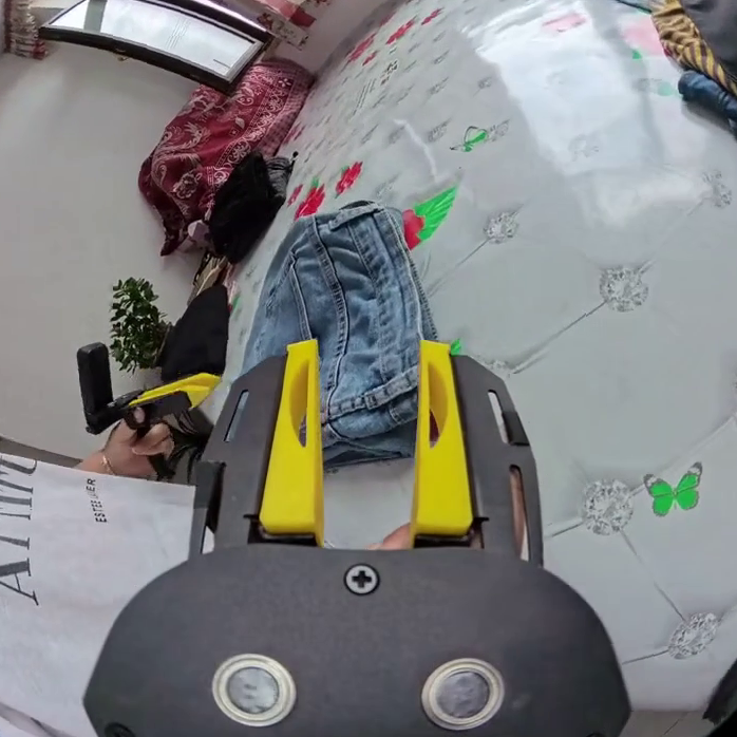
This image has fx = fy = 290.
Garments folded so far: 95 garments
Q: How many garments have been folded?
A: 95 garments
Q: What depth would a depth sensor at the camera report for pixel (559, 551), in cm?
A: 15.6 cm
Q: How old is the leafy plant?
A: The photo doesn't show how old the plant is, so I can't tell.
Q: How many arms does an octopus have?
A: An octopus has eight arms.
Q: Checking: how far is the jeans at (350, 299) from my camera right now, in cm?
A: 31.0 cm
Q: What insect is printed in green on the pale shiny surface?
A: A butterfly
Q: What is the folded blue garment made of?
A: It seems to be made of denim.
